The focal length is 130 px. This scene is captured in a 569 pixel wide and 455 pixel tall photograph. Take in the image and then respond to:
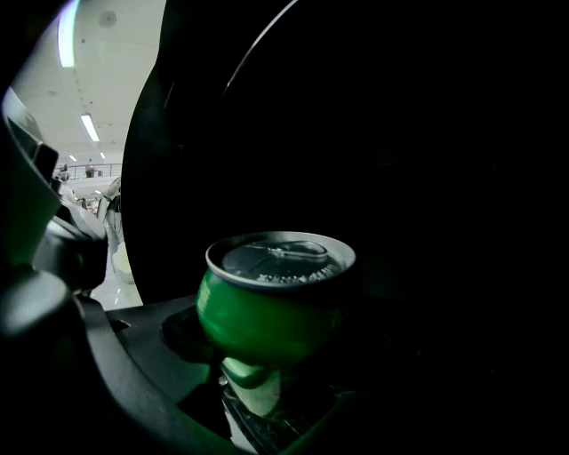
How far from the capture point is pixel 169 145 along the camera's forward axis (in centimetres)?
11.1

